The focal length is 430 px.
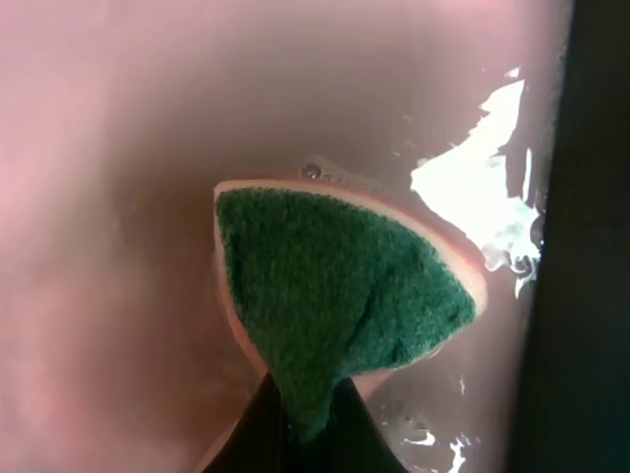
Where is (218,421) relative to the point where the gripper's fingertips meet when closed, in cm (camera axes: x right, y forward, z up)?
(-2.0, 0.4, -0.9)

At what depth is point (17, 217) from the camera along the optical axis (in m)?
0.099

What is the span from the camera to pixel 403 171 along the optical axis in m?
0.091

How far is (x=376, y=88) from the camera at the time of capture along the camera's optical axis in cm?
9.1

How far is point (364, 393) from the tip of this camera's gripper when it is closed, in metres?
0.014

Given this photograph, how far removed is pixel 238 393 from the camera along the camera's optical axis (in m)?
0.098

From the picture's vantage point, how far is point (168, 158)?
3.71 inches

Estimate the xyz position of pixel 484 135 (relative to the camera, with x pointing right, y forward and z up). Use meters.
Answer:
(0.035, 0.089, 0.021)

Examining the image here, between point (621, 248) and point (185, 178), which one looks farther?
point (185, 178)

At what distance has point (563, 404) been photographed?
82 mm

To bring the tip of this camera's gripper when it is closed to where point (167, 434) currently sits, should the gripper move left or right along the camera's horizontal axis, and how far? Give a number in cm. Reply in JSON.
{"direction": "left", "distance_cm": 3.2}

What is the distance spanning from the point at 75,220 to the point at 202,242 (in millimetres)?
31

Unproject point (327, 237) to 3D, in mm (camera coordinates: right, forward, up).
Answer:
(3, 91, 0)

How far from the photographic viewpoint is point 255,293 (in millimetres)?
91

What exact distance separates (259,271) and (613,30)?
0.080 m

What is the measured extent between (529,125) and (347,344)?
0.059 meters

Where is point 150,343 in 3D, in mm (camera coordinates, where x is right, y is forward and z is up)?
(-39, 99, -25)

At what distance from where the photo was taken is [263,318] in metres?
0.090

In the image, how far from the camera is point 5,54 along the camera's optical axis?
0.315ft

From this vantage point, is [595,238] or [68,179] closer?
[595,238]

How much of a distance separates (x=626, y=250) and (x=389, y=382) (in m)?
0.052

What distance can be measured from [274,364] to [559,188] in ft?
0.221

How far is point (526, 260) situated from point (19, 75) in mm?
121
